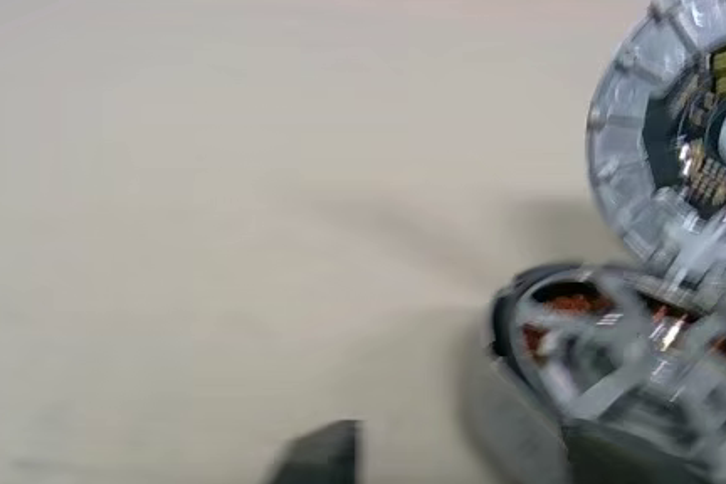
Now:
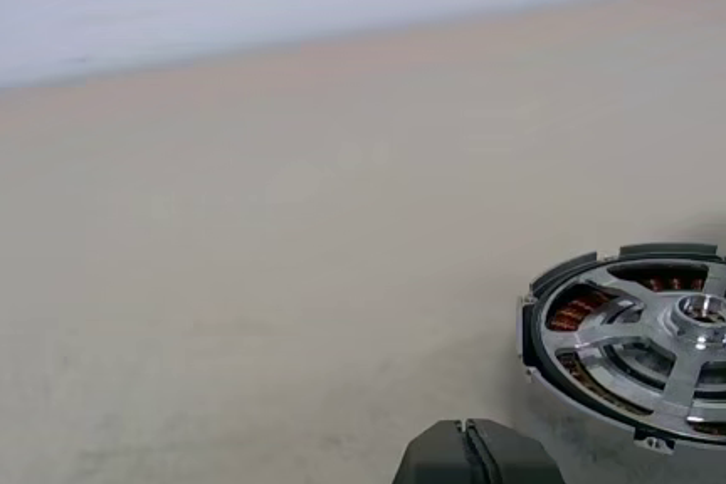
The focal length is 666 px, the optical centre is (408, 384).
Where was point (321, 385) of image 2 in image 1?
[301, 421]
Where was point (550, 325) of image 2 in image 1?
moved
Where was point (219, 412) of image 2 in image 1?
[173, 432]
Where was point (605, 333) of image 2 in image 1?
moved
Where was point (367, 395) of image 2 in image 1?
hidden
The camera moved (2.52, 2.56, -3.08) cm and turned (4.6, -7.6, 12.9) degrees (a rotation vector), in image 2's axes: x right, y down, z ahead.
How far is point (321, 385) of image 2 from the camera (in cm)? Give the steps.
Same point in image 1: (301, 421)
Lens distortion: small
Corrected for the turn = (301, 421) rotated by (-4.6, 7.6, -12.9) degrees = (406, 487)
Parallax in y = 487 - 385 = 102 px
Pixels from centre = 487 - 384 = 103 px
Depth = (focal length × move down - pixels from centre × move ahead) / parallax = (666 × 2.56 - 103 × (-3.08)) / 102 = (1704.96 - (-317.24)) / 102 = 2022.2 / 102 = 19.8 cm
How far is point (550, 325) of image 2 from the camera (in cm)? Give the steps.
Same point in image 1: it moved, so can't triangulate
Estimated depth ≈ 16.9 cm
